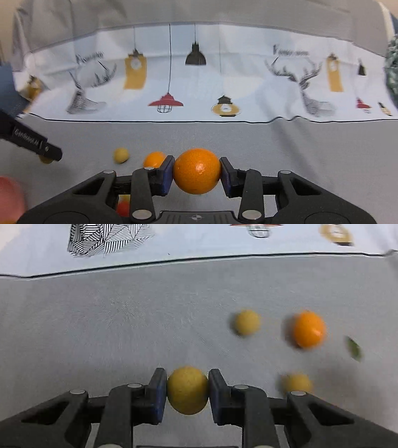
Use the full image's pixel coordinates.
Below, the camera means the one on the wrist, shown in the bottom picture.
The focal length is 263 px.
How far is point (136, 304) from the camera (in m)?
0.30
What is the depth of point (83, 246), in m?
0.34
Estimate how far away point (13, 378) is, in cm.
24.1
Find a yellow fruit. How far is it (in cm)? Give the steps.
Position in the image: (187, 390)
Edge pixels: (188, 365), (188, 415)
Size in pixels = 415 − 365 = 50 px
True size ≈ 2.6 cm
Depth = focal length × true size / size in pixels = 263 × 2.6 / 50 = 13.7 cm
